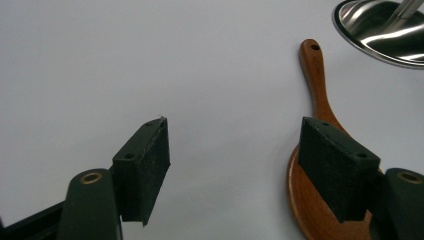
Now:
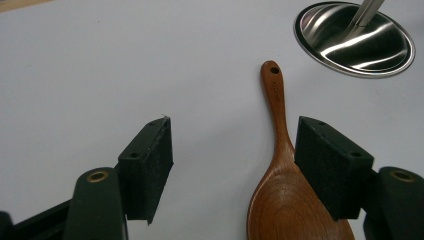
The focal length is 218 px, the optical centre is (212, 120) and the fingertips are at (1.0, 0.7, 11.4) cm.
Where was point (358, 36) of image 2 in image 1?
[400, 28]
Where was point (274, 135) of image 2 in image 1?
[313, 104]
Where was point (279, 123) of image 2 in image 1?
[320, 92]
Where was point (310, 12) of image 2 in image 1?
[350, 3]
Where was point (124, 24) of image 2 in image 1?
out of view
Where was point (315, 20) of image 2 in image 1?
[355, 10]
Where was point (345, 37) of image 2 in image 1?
[386, 28]
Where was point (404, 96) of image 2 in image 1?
out of view
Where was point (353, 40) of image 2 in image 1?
[395, 31]
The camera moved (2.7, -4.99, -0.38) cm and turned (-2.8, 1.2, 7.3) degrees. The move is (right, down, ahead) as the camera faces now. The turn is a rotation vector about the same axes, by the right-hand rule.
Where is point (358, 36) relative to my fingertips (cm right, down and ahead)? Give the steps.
Same point in image 1: (400, 28)
Lens distortion: small
With the camera's turn undone = (400, 28) rotated by (2.8, -1.2, -7.3) degrees = (383, -6)
Disparity in y = -6 − 36 = -42 px
Pixels from centre = -6 − 120 = -126 px
Depth = (focal length × move down − pixels from centre × move ahead) / disparity = (218 × (-4.99) − (-126) × (-0.38)) / (-42) = (-1087.82 − 47.88) / (-42) = -1135.7 / (-42) = 27.0 cm
Right of the camera ≈ 18.3 cm
Down from the camera ≈ -10.5 cm
Offset = (right, down, depth) − fingertips = (18.3, -10.5, 27.0) − (1.0, 0.7, 11.4) = (17.3, -11.2, 15.6) cm
Between the fingers? no
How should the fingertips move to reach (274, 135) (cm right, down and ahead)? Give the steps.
Same point in image 1: (313, 104)
Lens distortion: small
With the camera's turn undone = (313, 104) rotated by (2.8, -1.2, -7.3) degrees = (305, 81)
Disparity in y = 81 − 135 = -54 px
Pixels from centre = 81 − 120 = -39 px
Depth = (focal length × move down − pixels from centre × move ahead) / disparity = (218 × (-4.99) − (-39) × (-0.38)) / (-54) = (-1087.82 − 14.82) / (-54) = -1102.64 / (-54) = 20.4 cm
Right of the camera = (x − centre x) × depth / focal length = (274 − 212) × 20.4 / 218 = 5.8 cm
Down from the camera = (y − centre y) × depth / focal length = (135 − 120) × 20.4 / 218 = 1.4 cm
Offset = (right, down, depth) − fingertips = (5.8, 1.4, 20.4) − (1.0, 0.7, 11.4) = (4.8, 0.7, 9.0) cm
Between the fingers? no
